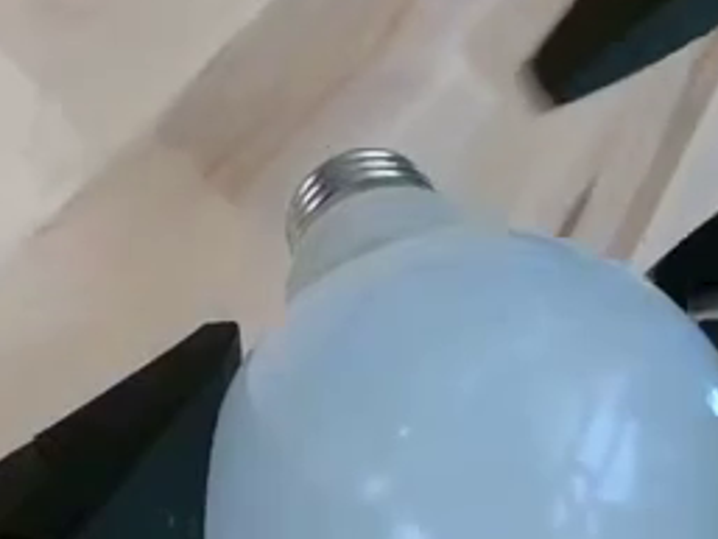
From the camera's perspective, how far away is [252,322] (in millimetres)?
212

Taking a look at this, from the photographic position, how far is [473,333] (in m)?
0.08

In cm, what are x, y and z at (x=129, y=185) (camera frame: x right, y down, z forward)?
(-5.0, -1.9, 20.2)

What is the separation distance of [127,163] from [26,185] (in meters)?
0.02

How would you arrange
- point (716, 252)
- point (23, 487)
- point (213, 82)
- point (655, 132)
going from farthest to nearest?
point (655, 132)
point (213, 82)
point (716, 252)
point (23, 487)

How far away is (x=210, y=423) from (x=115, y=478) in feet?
0.06

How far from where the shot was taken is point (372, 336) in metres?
0.08

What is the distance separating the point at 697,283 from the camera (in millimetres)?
161

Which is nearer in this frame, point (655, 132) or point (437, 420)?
point (437, 420)

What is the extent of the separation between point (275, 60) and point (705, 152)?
0.17 meters

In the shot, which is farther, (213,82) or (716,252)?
(213,82)

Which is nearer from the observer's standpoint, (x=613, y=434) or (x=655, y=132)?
(x=613, y=434)

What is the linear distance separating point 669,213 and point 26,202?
204 millimetres

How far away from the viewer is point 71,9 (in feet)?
0.66

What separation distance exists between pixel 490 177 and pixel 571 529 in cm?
19.4

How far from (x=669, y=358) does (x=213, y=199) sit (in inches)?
5.84

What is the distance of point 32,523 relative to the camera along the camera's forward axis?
2.50 inches

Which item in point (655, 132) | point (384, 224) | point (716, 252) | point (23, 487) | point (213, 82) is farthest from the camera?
point (655, 132)

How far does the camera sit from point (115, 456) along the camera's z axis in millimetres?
73

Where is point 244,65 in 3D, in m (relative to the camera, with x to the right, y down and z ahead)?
(-0.028, -0.051, 0.223)

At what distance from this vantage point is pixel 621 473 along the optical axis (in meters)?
0.07

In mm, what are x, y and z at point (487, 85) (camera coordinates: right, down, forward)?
(39, -55, 266)

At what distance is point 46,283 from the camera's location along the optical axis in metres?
0.19
